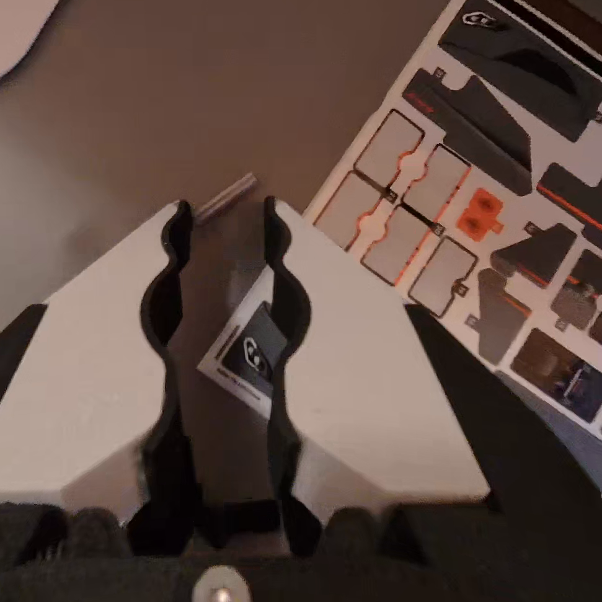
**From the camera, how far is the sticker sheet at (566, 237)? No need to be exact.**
7 in

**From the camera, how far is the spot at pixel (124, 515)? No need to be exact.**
3 in

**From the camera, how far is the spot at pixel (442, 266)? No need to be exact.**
7 in

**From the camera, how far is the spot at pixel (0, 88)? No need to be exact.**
5 in

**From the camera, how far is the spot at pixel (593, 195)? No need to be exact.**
7 in

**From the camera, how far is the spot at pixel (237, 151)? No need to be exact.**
6 in

